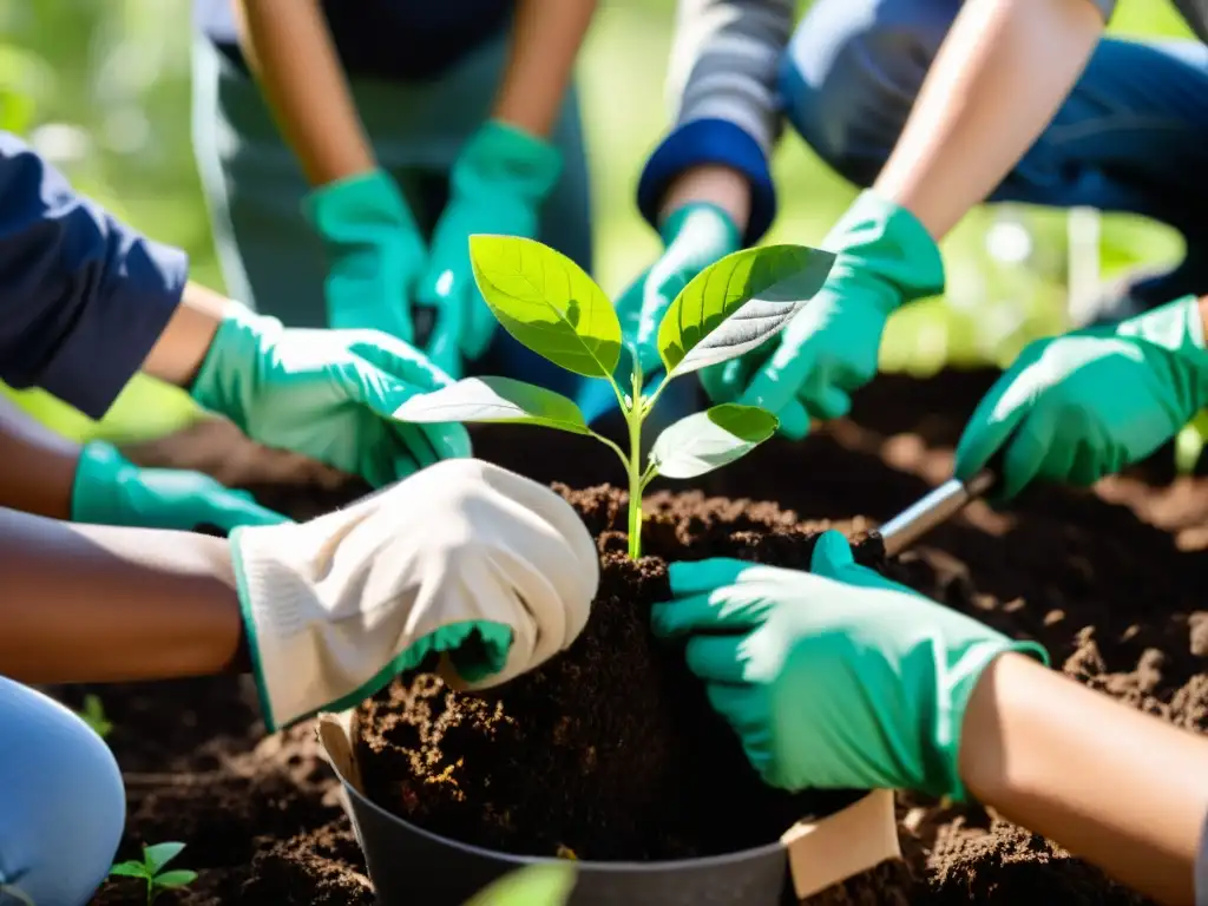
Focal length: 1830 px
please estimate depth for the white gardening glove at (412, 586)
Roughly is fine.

approximately 0.87 m

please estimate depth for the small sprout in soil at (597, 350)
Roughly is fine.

approximately 0.95 m

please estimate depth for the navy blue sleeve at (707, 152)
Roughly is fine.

approximately 1.33 m

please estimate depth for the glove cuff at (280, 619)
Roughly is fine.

approximately 0.86 m

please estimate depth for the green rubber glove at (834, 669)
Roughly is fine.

approximately 0.89 m

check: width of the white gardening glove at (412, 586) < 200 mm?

yep

